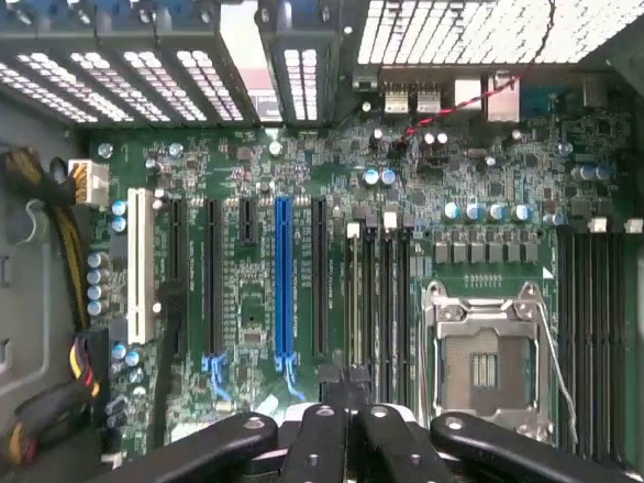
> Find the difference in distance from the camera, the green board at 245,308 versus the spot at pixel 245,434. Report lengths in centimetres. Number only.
15.9
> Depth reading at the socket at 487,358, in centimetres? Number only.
25.2
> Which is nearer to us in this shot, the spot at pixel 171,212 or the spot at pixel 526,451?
spot at pixel 526,451
